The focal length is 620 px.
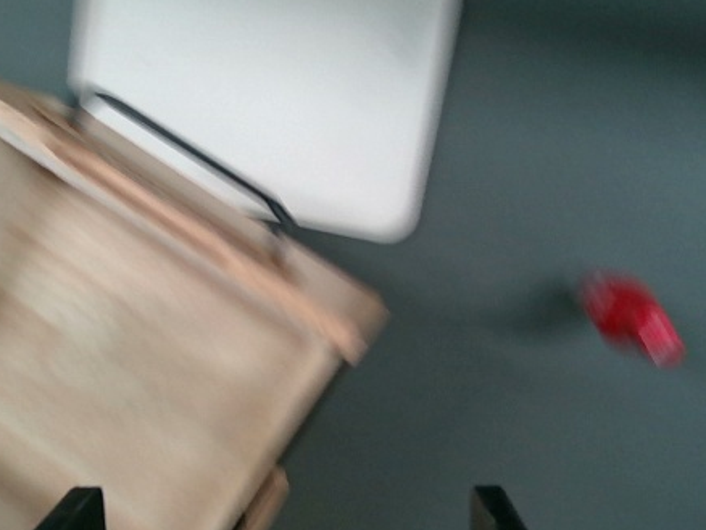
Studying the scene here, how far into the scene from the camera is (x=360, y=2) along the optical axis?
0.612 metres

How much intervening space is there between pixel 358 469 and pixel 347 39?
1.472 feet

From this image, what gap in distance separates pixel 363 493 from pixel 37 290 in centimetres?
41.0

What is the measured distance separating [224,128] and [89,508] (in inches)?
21.94

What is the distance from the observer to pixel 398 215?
2.091 feet

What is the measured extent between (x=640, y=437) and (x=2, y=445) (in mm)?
585

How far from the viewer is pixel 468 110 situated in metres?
0.611

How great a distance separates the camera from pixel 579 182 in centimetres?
60.8

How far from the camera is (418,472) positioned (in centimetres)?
66.4

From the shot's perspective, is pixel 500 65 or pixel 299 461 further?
pixel 299 461

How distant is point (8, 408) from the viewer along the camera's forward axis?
445 millimetres

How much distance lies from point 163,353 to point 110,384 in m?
0.048

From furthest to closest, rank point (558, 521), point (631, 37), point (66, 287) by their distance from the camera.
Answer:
point (558, 521)
point (631, 37)
point (66, 287)

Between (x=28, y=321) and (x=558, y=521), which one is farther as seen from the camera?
(x=558, y=521)

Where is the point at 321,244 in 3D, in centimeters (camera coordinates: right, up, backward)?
(-3.3, 2.1, -64.2)

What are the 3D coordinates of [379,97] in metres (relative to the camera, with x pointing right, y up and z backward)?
(0.026, 0.166, -0.624)

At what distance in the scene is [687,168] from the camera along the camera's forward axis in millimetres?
597

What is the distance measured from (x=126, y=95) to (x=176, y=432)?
38.5cm

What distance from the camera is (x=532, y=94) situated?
603 mm

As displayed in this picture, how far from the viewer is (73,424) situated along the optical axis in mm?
442

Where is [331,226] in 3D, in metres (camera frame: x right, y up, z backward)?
(-0.023, 0.040, -0.646)

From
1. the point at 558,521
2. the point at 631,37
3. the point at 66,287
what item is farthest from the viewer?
the point at 558,521

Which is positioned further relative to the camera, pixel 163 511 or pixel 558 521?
pixel 558 521
